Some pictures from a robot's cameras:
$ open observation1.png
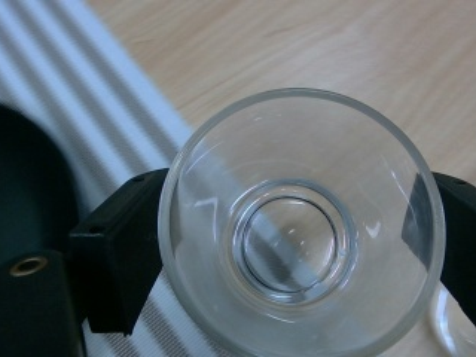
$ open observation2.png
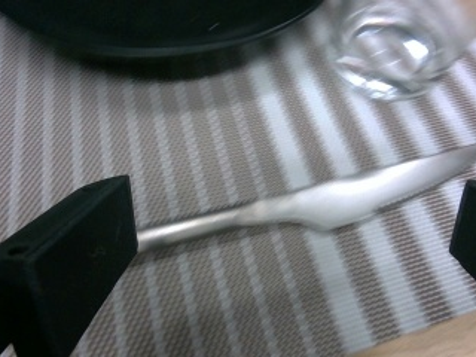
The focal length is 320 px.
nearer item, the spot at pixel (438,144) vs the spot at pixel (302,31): spot at pixel (438,144)
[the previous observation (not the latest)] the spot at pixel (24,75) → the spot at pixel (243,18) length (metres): 0.168
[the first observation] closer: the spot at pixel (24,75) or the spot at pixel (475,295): spot at pixel (475,295)
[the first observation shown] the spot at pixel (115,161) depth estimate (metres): 0.221
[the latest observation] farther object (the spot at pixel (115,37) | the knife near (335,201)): spot at pixel (115,37)
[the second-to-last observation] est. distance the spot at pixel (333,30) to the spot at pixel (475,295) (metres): 0.210
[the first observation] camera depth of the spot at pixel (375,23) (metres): 0.229
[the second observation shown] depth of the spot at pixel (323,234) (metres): 0.132
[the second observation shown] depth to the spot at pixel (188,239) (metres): 0.129
